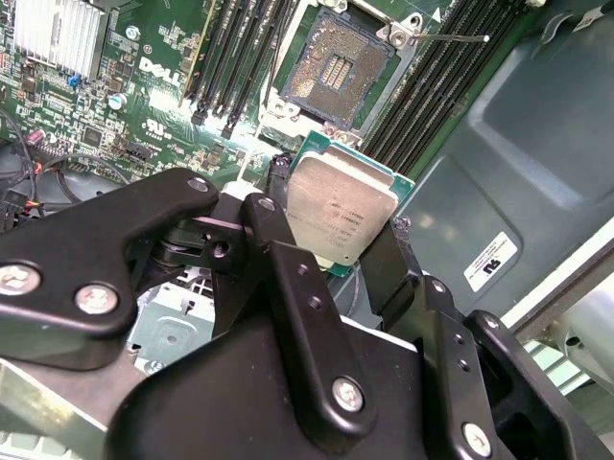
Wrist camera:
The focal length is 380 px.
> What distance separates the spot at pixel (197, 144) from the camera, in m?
Approximately 0.267 m
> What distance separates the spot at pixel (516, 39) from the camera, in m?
Approximately 0.230 m
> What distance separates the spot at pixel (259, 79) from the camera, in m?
Approximately 0.241 m
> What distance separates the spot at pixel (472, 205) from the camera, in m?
Approximately 0.216 m
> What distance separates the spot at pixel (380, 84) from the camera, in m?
Approximately 0.243 m
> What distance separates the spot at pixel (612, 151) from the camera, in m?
Approximately 0.152 m
